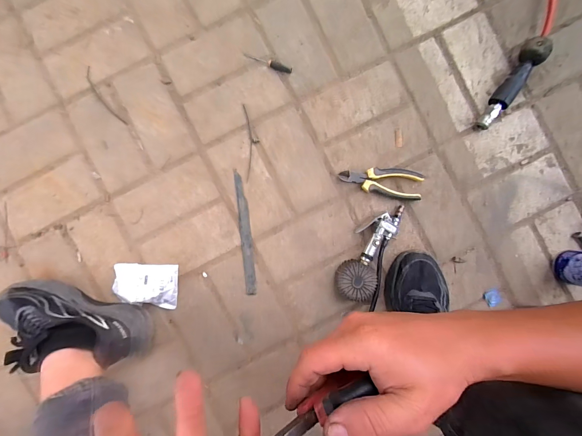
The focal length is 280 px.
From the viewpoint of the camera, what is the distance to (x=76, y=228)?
0.54m

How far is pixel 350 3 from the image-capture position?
1.721 feet

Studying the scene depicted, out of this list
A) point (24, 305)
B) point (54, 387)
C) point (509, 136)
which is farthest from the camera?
point (509, 136)

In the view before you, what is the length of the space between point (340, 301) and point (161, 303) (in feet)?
1.10

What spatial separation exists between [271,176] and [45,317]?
0.43 meters

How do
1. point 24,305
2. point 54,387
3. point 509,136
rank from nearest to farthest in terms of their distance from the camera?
point 54,387
point 24,305
point 509,136

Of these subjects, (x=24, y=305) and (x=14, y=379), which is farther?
(x=14, y=379)

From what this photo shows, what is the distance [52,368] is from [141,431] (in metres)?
0.24

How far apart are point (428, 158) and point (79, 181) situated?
65.6 centimetres

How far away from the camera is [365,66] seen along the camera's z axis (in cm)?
53.4

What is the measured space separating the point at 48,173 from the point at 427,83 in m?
0.73

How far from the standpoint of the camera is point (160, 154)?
1.749 feet

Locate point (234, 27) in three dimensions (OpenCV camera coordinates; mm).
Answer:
(-106, -356, 533)

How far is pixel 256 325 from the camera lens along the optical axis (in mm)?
546

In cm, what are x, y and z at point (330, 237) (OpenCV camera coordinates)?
(7.4, 3.7, 53.7)

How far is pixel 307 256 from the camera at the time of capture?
54.0 centimetres

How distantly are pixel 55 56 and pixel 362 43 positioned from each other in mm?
576

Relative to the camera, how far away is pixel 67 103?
1.751 feet

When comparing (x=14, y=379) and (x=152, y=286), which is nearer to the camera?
(x=152, y=286)

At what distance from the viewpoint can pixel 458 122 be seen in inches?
21.06

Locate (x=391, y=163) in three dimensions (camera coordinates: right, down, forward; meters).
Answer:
(0.189, -0.102, 0.538)

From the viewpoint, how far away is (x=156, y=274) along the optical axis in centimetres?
50.5

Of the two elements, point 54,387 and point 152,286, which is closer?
point 54,387
